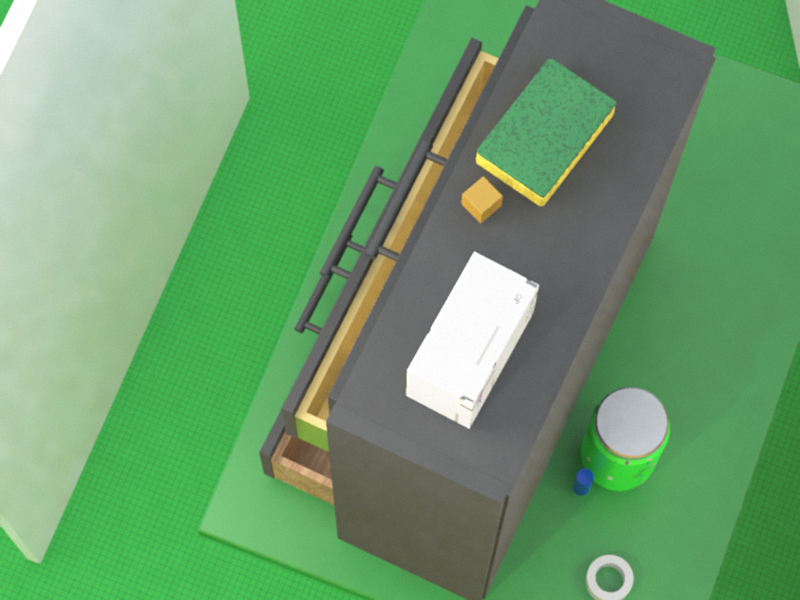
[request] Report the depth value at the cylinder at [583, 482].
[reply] 2.29m
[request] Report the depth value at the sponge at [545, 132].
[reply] 1.91m
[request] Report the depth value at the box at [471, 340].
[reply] 1.80m
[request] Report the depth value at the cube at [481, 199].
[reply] 1.89m
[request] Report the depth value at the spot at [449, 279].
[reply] 1.90m
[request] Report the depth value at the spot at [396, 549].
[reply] 2.22m
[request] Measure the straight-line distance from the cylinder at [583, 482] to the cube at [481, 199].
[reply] 0.50m
